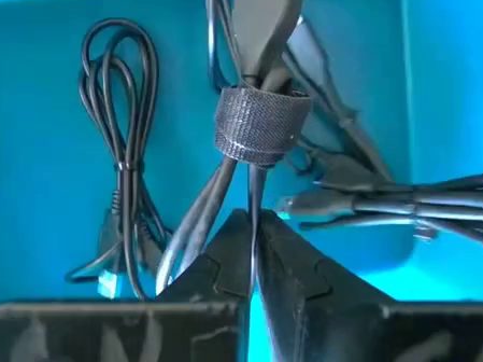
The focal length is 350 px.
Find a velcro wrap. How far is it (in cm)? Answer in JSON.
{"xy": [260, 115], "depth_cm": 7.9}
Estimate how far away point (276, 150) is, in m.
0.08
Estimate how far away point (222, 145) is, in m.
0.09
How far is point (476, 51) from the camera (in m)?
0.14
